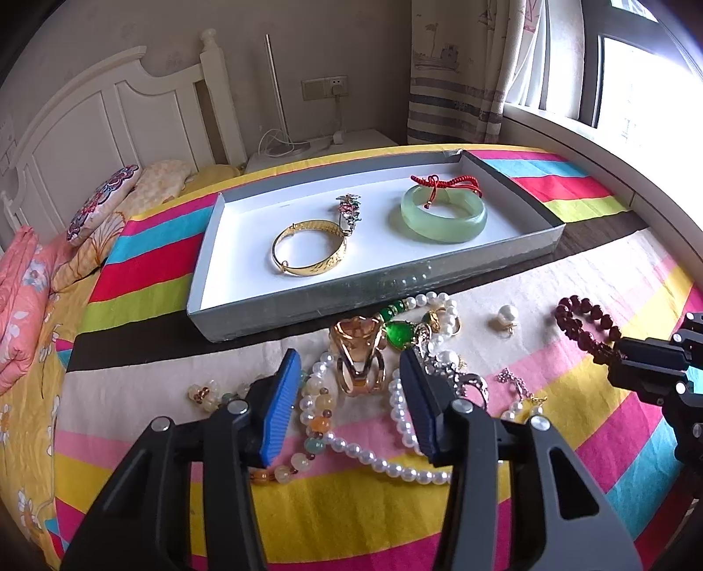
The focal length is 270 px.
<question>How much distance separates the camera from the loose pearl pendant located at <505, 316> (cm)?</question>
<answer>14.8</answer>
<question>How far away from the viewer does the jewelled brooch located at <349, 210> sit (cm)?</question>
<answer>23.0</answer>
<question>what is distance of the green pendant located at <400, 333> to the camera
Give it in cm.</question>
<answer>15.5</answer>
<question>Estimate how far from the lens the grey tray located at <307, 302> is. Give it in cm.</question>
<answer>15.5</answer>
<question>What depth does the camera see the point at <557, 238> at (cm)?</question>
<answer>18.0</answer>
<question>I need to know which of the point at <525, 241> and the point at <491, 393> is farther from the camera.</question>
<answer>point at <525, 241></answer>
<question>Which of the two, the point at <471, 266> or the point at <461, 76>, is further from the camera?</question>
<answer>point at <461, 76></answer>
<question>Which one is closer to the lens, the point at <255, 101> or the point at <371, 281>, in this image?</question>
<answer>point at <371, 281></answer>
